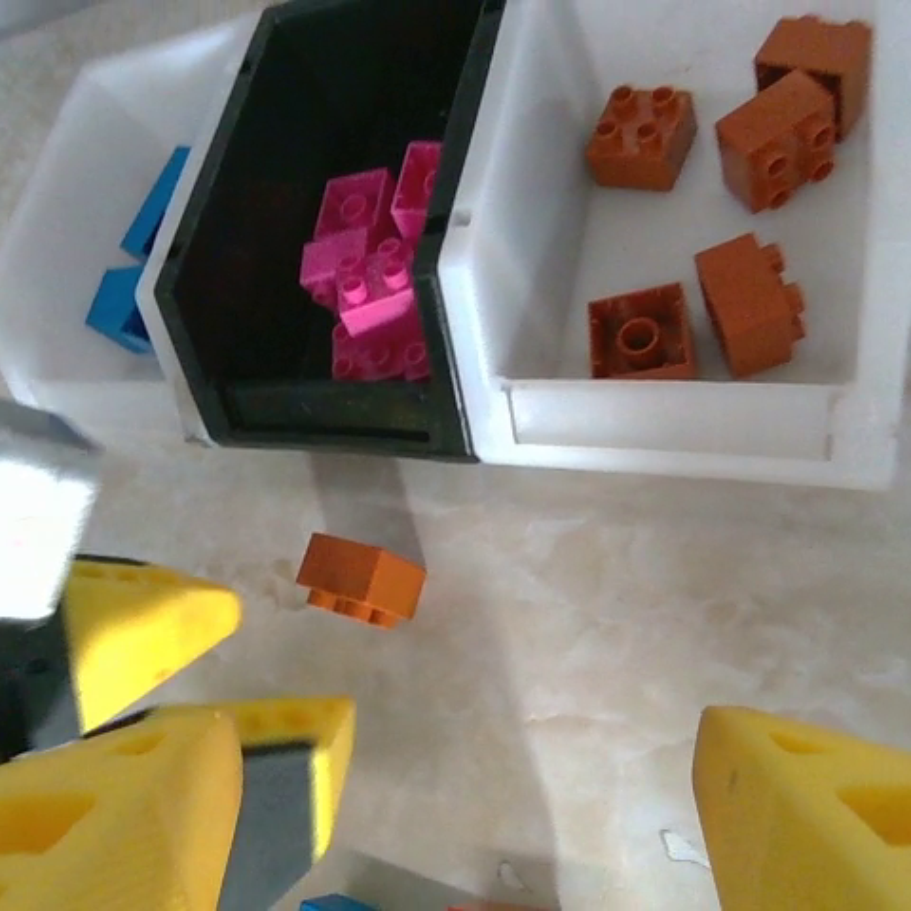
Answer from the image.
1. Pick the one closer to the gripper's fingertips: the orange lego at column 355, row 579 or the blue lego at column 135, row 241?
orange lego
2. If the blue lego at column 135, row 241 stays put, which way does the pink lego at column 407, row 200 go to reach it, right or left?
left
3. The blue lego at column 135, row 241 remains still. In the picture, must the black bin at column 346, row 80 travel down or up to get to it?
down
